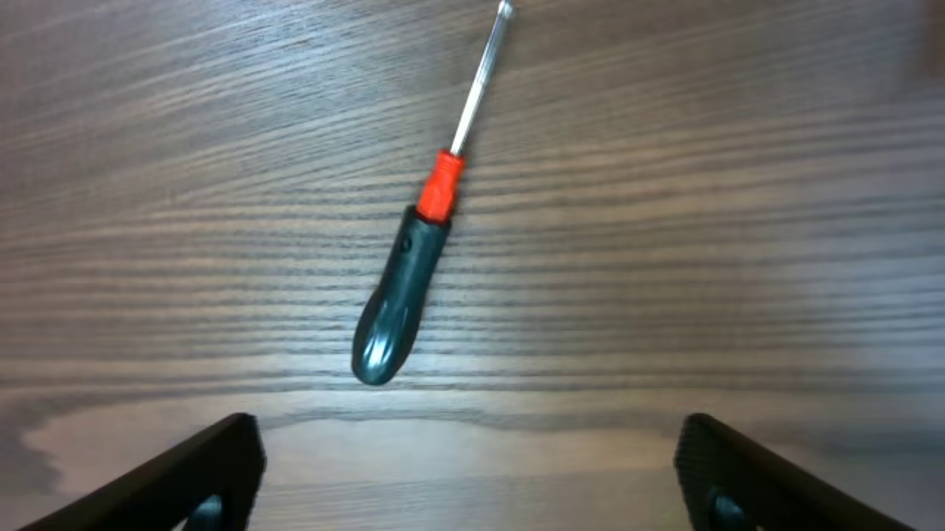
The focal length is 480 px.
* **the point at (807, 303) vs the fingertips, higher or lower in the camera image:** higher
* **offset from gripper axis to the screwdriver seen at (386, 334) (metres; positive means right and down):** [-0.03, 0.03]
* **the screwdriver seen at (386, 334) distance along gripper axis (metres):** 0.08
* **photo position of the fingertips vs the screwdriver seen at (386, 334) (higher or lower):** lower
